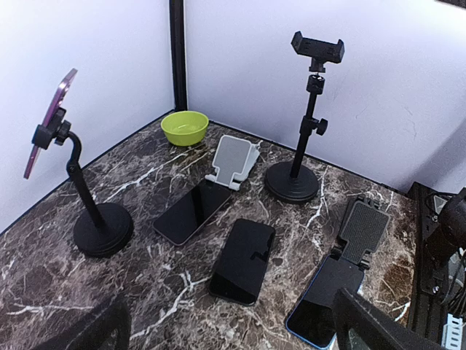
> In the picture, does the path from the black handset at (238, 275) to the dark purple phone at (63, 87) go down or up?
up
> Please indicate whether the black handset at (238, 275) is to the right or left of the gripper jaws in the image.
right
> From the camera's view, to reach the dark purple phone at (63, 87), which way must the black handset at (238, 275) travel horizontally?
left
> depth check: moving the black handset at (238, 275) to the dark purple phone at (63, 87), does it go closer to the camera or farther from it?
closer
